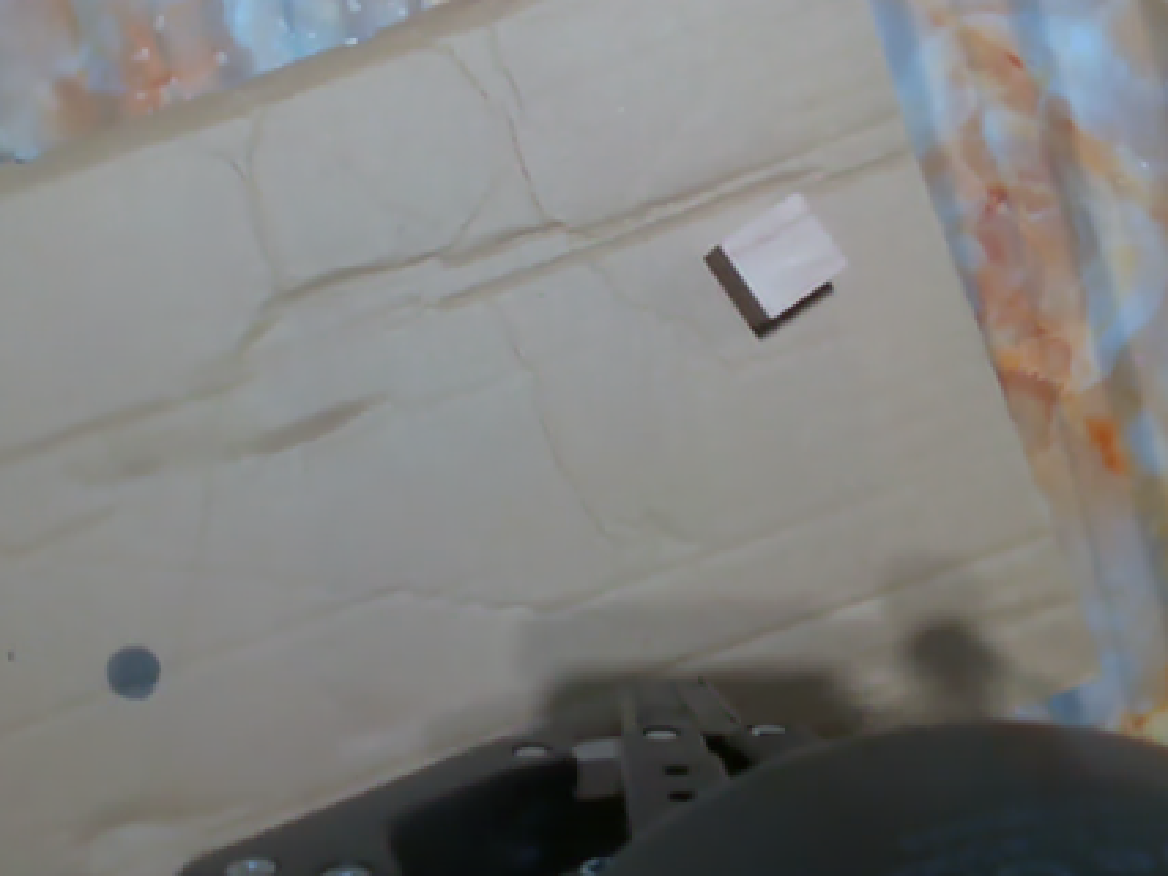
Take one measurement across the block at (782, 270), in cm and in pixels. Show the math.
True size ≈ 3.0 cm
Endpoints: (750, 224), (805, 302)
Size in the image = √((805 - 750)² + (302 - 224)²) = 95 px
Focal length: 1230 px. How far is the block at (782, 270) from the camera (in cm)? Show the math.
Distance = focal length · true size / size in the image = 1230 · 3.0 / 95 = 38.8 cm
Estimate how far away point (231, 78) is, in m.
0.43
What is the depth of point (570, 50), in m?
0.42
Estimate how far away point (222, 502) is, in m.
0.42
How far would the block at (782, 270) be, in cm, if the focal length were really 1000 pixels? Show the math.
Distance = focal length · true size / size in the image = 1000 · 3.0 / 95 = 31.6 cm
